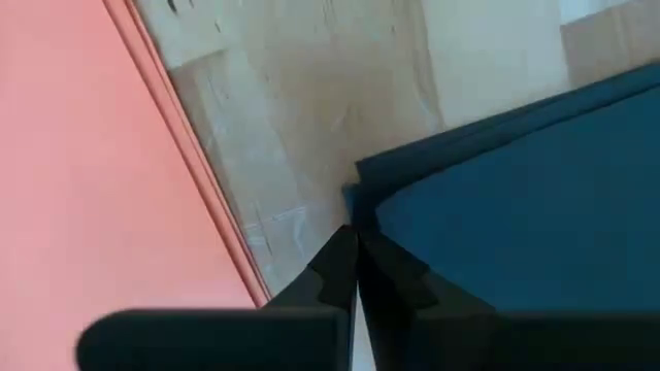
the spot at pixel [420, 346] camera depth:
5.6 cm.
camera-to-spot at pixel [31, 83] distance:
9.7 cm.
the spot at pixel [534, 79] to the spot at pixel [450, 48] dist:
2.8 cm.
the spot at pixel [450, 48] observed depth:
9.5 cm.
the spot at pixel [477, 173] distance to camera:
10.6 cm.
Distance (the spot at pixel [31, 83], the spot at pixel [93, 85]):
1.9 cm.
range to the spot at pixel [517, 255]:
11.2 cm.
